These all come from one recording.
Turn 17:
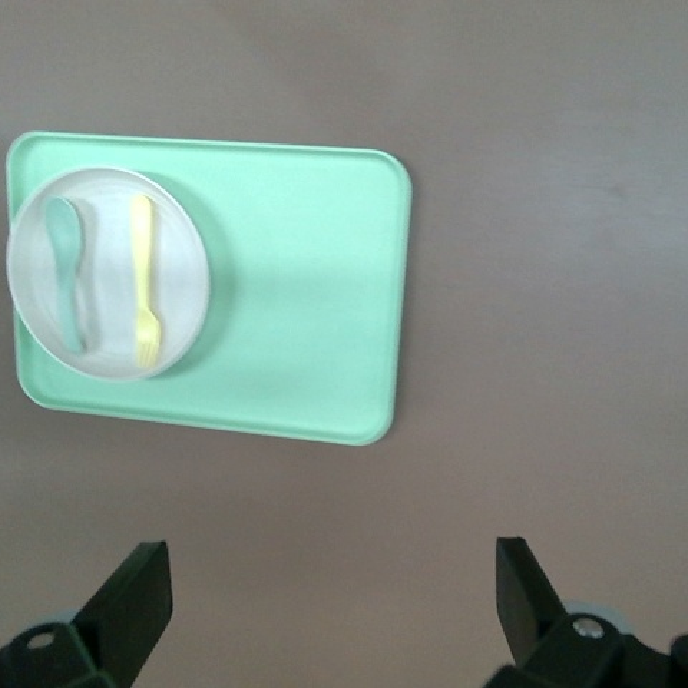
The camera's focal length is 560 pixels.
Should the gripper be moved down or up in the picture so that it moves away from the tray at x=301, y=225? down
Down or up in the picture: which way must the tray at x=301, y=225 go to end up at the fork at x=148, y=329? down
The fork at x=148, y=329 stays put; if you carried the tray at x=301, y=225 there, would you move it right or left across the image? left
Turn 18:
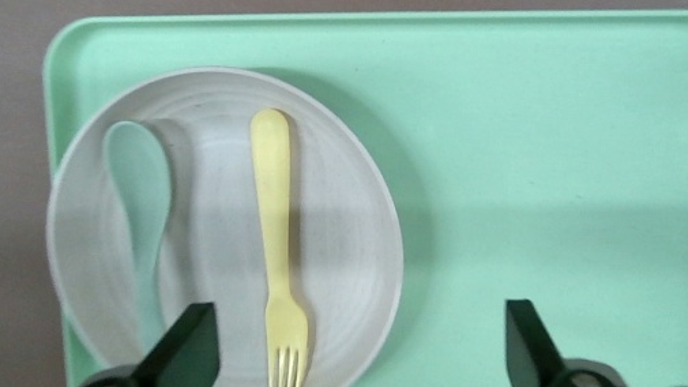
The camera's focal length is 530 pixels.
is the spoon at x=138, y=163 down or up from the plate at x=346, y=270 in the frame up
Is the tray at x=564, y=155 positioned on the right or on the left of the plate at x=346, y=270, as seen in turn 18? right
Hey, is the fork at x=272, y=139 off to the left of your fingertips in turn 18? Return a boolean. true
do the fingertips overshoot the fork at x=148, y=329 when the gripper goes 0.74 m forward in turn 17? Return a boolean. true
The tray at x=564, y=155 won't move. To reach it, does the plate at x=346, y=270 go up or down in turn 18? up
